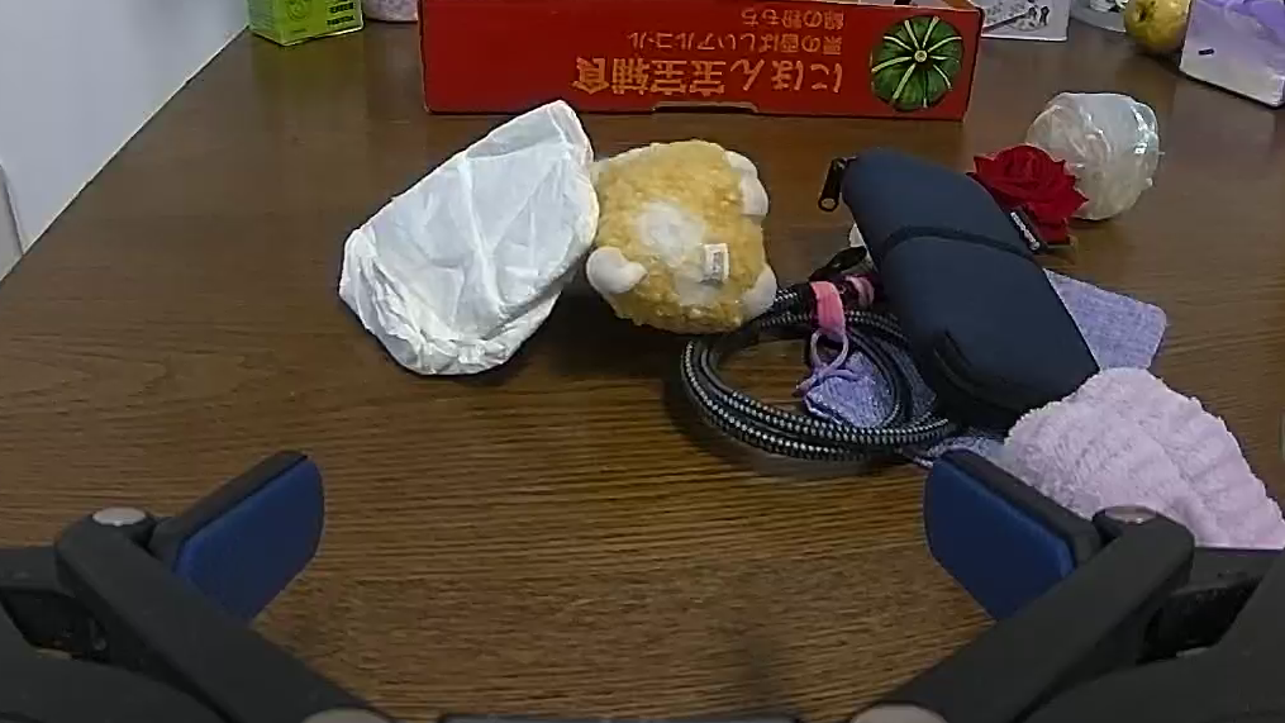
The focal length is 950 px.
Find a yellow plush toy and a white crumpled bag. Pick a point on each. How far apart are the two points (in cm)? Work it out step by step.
Yellow plush toy: at (688, 251), depth ≈ 27.1 cm
White crumpled bag: at (479, 257), depth ≈ 29.6 cm
Offset across the image ≈ 6.4 cm
Depth offset = 29.6 − 27.1 = 2.5 cm
Distance = √(offset across the image² + depth offset²) = √(6.4² + 2.5²) = 6.9 cm
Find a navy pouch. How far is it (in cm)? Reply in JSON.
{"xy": [966, 289], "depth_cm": 28.2}
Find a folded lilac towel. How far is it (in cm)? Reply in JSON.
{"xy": [1143, 460], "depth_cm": 20.0}
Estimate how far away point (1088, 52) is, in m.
0.735
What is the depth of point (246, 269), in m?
0.370
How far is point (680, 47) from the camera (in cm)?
52.1
